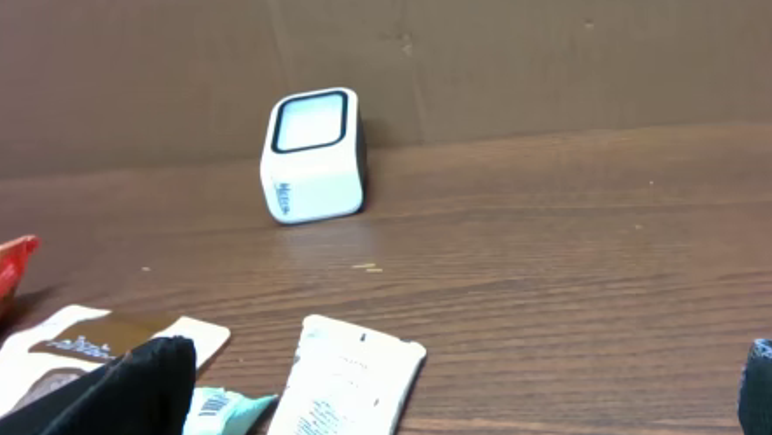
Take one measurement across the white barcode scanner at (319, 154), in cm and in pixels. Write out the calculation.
Real span ≈ 9.5 cm
Edges: (260, 164), (363, 147)
Span in the image = √((363 − 260)² + (164 − 147)²) = 104 px
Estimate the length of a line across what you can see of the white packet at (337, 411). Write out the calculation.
Real span ≈ 6.0 cm
Edges: (283, 392), (394, 431)
Span in the image = √((394 − 283)² + (431 − 392)²) = 118 px
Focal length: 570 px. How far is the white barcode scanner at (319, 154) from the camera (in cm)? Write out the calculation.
Depth = focal length × real span ÷ span in the image = 570 × 9.5 ÷ 104 = 52.1 cm
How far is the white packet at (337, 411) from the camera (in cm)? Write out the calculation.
Depth = focal length × real span ÷ span in the image = 570 × 6.0 ÷ 118 = 29.0 cm
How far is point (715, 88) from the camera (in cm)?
58.0
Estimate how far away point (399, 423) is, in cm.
31.0
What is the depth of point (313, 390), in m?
0.29
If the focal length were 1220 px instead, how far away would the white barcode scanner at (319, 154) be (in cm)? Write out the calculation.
Depth = focal length × real span ÷ span in the image = 1220 × 9.5 ÷ 104 = 111.4 cm
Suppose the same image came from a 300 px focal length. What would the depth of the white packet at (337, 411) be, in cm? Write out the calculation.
Depth = focal length × real span ÷ span in the image = 300 × 6.0 ÷ 118 = 15.3 cm
